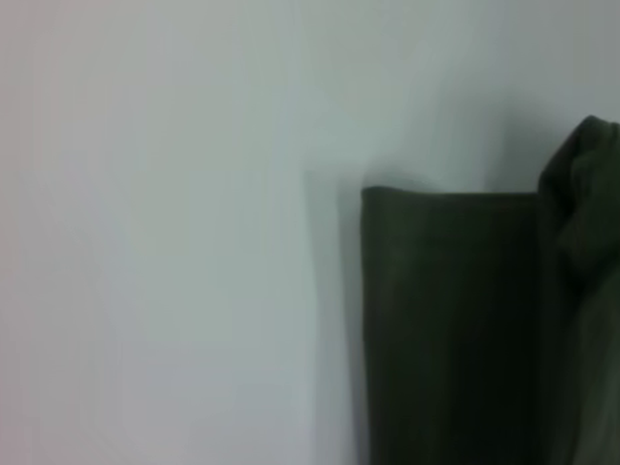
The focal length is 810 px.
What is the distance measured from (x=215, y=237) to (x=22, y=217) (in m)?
0.047

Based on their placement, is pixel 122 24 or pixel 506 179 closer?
pixel 122 24

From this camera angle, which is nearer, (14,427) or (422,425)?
(14,427)

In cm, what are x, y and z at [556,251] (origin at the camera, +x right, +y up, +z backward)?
(6.7, -0.5, -22.3)

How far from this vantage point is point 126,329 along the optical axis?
0.196 meters

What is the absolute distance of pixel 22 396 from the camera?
0.609 feet

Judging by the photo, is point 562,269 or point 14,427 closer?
point 14,427

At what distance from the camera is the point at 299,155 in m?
0.221

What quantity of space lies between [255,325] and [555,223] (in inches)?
3.48

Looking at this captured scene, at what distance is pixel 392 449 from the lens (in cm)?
21.4

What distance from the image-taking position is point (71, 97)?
0.200 meters

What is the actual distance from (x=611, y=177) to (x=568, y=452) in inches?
2.92

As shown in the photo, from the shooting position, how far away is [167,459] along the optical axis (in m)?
0.196

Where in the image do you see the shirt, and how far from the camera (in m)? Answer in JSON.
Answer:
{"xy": [558, 368], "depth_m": 0.220}

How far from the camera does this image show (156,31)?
21.1 centimetres

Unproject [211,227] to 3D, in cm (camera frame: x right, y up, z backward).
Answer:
(-2.5, 0.1, -20.8)

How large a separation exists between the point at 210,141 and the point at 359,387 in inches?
3.01

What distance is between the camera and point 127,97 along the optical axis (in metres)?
0.205
